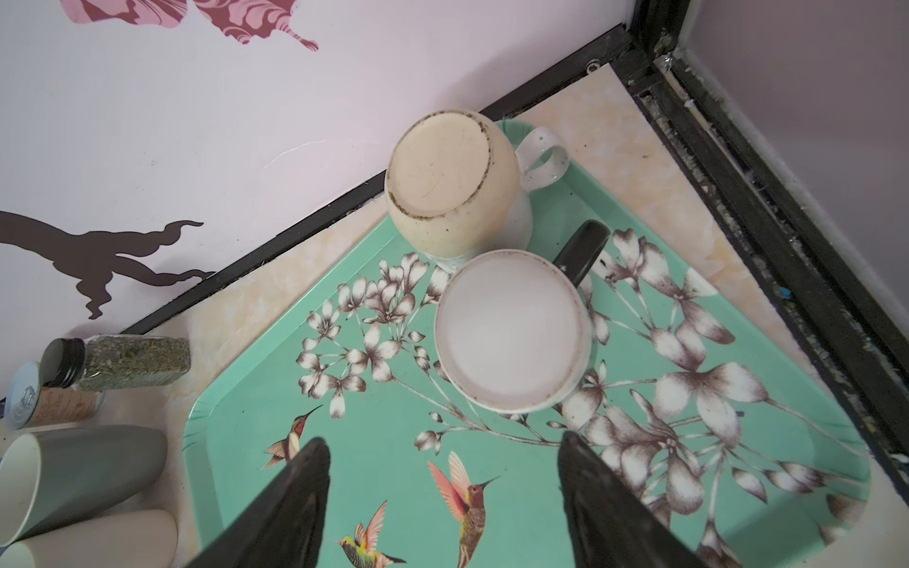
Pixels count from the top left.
(1) From the camera's view, which side of the black mug seen at (x=512, y=329) should I push, left or right, to slide it toward the spice jar?
Solution: right
(2) Sorting by position in the frame with the highest in the image listed first, which of the spice jar or the cream speckled mug seen at (x=455, y=181) comes first?
Solution: the cream speckled mug
(3) From the camera's view, if a tape measure were pulled out from the spice jar to reach the gripper, which way would it extend, left or right?
Solution: right
